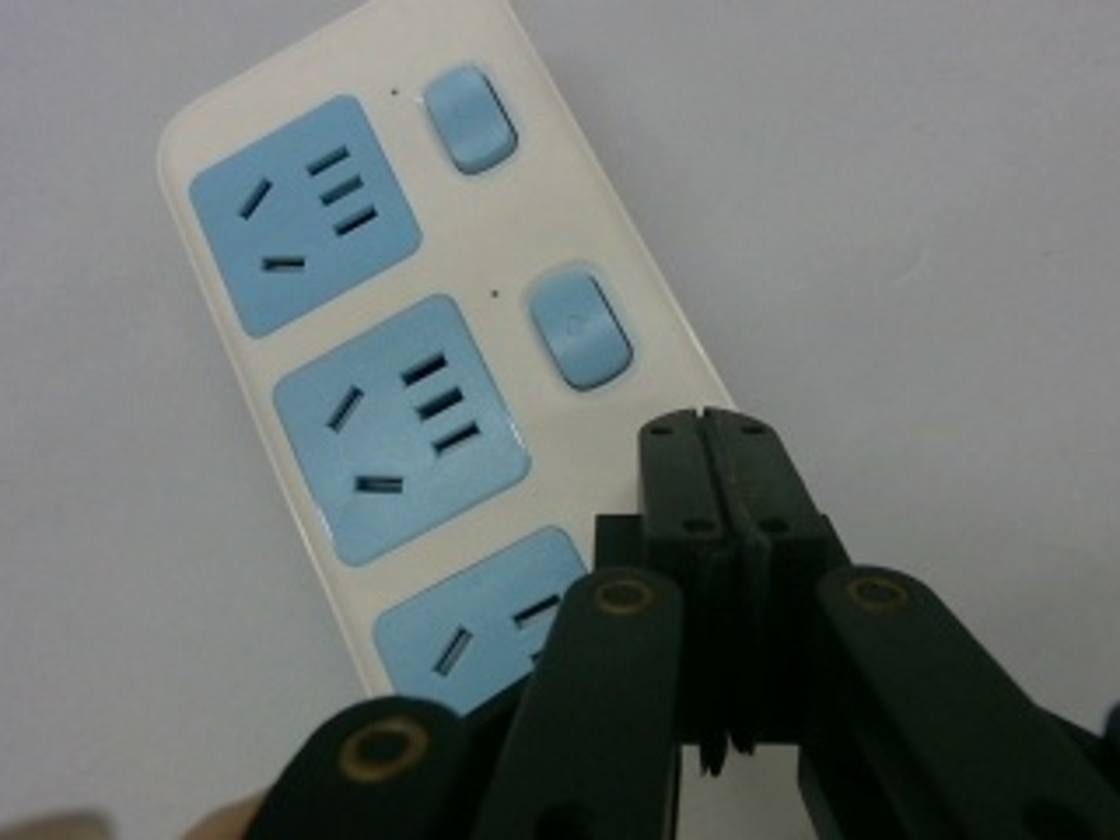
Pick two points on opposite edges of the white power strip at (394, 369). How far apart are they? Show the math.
Physical span ≈ 6.8 cm
Edge pixels: (266, 441), (633, 237)
Apparent span = sqrt((633 - 266)^2 + (441 - 237)^2) = 420 px
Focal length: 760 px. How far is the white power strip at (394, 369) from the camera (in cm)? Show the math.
Depth = focal length * physical span / apparent span = 760 * 6.8 / 420 = 12.3 cm
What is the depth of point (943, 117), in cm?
14.8
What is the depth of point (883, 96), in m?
0.150
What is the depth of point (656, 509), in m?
0.079
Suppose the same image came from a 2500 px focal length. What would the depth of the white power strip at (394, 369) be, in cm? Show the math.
Depth = focal length * physical span / apparent span = 2500 * 6.8 / 420 = 40.5 cm
